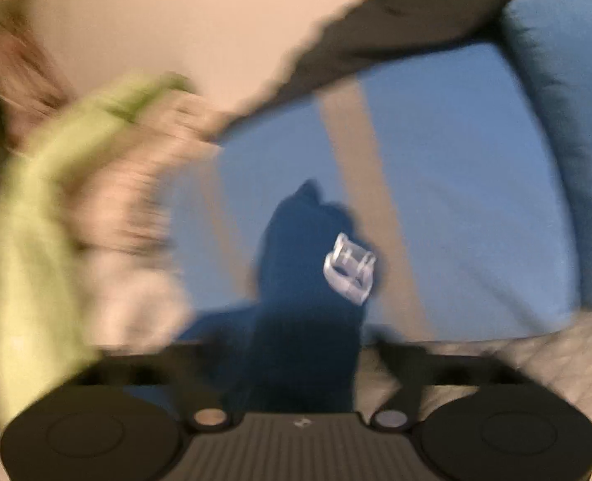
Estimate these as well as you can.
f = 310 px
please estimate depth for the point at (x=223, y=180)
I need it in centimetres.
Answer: Close to 36.1 cm.
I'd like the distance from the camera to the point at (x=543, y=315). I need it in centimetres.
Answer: 20.7 cm or so.
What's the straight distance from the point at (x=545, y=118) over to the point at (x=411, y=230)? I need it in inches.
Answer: Best guess: 6.4 in.
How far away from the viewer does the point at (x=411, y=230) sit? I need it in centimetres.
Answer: The depth is 25.6 cm.
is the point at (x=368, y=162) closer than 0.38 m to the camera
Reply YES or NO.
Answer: YES.
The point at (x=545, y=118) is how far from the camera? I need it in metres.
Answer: 0.179 m.
